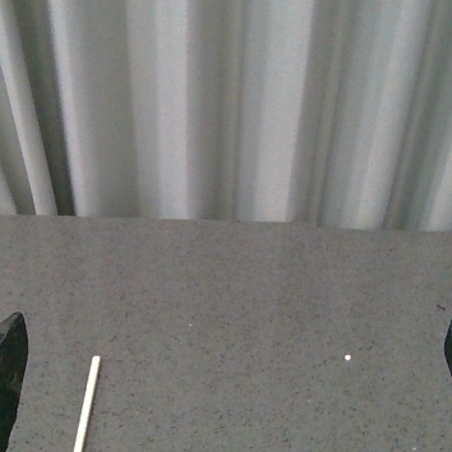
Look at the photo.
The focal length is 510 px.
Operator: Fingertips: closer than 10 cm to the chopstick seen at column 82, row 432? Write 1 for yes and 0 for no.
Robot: 0
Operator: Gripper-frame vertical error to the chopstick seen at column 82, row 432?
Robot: down 28.3 cm
